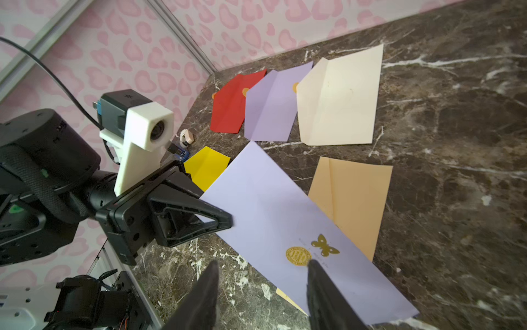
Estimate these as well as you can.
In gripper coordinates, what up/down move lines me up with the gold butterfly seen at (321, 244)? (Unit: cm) Move 4.8 centimeters down.
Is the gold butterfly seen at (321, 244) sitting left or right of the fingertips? Confirmed: right.
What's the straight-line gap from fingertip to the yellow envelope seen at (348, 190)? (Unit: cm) 23.5 centimeters in a straight line.
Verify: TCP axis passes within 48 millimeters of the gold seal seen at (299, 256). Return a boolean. False
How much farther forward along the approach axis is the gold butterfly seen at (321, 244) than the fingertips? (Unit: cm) Around 5.9 centimeters forward.
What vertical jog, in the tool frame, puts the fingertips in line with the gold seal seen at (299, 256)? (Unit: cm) It's 6.8 centimeters down in the gripper's frame.
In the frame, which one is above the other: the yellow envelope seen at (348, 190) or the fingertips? In the frame, the yellow envelope seen at (348, 190) is above the fingertips.
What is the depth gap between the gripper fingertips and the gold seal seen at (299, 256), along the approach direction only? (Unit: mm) 63 millimeters ahead.
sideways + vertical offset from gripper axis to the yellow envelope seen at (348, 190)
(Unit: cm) It's 13.4 centimeters right and 7.3 centimeters down.
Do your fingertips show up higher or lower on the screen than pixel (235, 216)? In the photo, the fingertips appear lower than pixel (235, 216).
